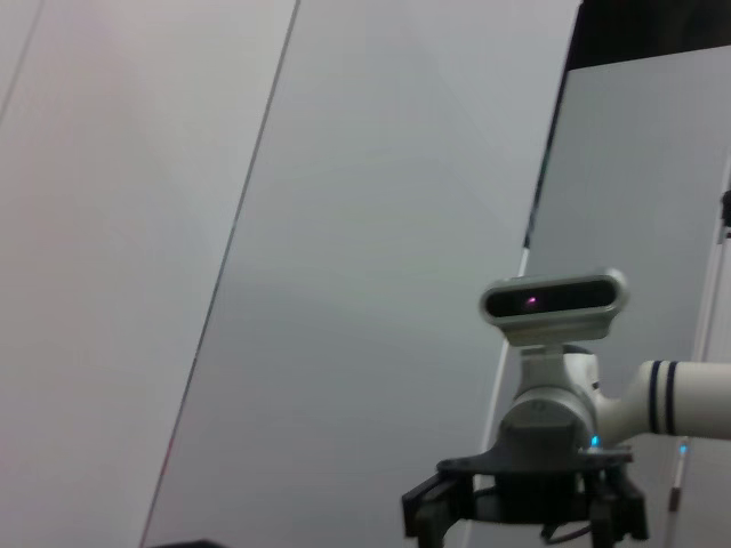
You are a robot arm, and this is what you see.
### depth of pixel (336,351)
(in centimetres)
I'd say 89.4 centimetres.

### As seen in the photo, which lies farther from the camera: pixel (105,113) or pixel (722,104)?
It's pixel (722,104).

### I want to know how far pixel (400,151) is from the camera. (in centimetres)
About 93.1 centimetres.

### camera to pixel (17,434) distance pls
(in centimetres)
Close to 65.8 centimetres.

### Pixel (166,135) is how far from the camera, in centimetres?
Roughly 78.6 centimetres from the viewpoint.

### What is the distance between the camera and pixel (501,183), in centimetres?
I'd say 89.8 centimetres.

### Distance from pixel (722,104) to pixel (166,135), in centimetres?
The distance is about 108.4 centimetres.

